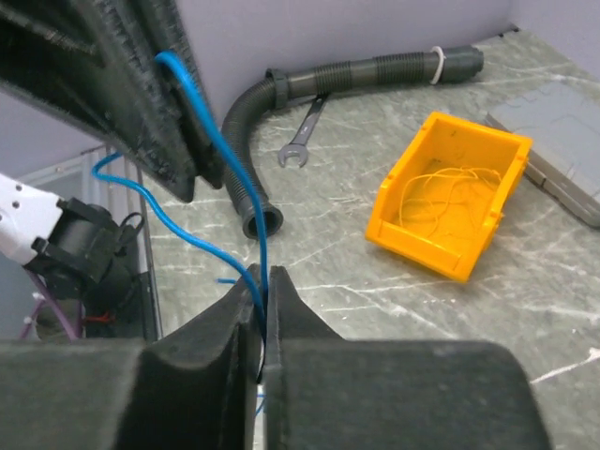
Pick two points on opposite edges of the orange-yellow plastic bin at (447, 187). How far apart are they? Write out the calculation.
Physical span ≈ 12.3 cm
Edge pixels: (396, 164), (502, 214)
Span in the image = sqrt((502 - 396)^2 + (214 - 164)^2) = 117 px
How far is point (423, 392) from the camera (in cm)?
3.1
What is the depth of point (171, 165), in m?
0.10
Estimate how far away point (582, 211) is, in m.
0.46
